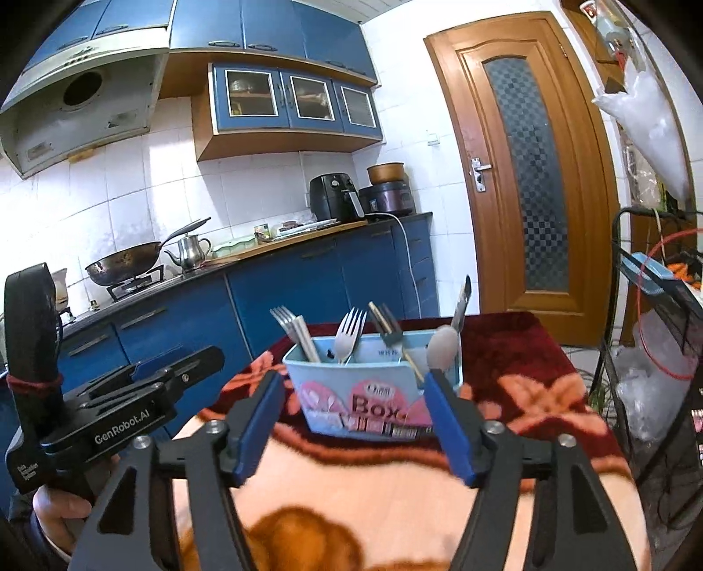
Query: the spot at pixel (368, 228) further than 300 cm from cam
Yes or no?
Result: no
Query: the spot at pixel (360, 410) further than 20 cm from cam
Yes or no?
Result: yes
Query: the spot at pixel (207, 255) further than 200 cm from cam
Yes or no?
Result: no
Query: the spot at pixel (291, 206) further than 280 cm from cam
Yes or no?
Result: no
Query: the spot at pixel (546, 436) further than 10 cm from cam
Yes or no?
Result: yes
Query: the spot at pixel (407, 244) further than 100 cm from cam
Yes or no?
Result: yes
